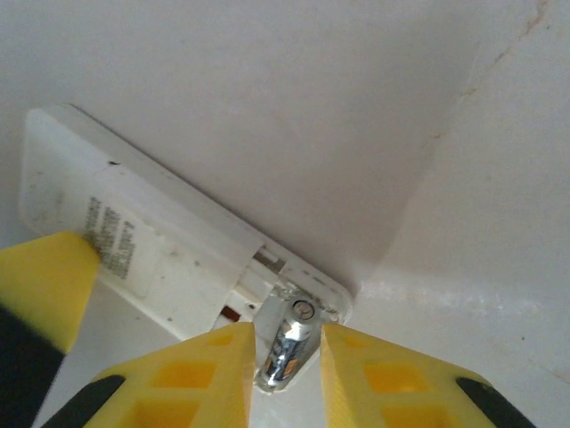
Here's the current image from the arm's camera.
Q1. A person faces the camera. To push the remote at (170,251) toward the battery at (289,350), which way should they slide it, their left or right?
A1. left

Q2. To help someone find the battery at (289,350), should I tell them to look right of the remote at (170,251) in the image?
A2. yes

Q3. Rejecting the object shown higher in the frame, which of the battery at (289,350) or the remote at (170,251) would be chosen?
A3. the battery

